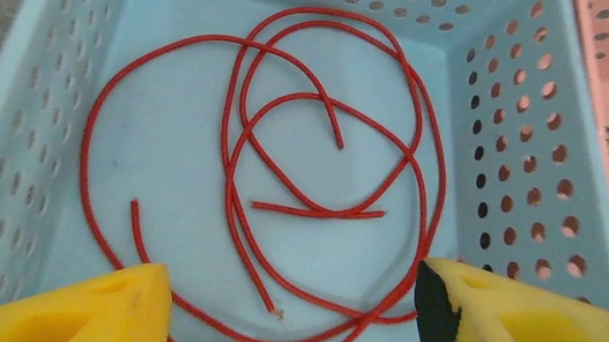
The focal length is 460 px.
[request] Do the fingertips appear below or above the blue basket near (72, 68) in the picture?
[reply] The fingertips appear below the blue basket near (72, 68) in the picture.
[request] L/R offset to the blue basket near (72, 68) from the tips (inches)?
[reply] My estimate is 3.3 inches to the left.
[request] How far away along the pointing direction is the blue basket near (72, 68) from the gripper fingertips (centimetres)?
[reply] About 9.2 centimetres, forward only.
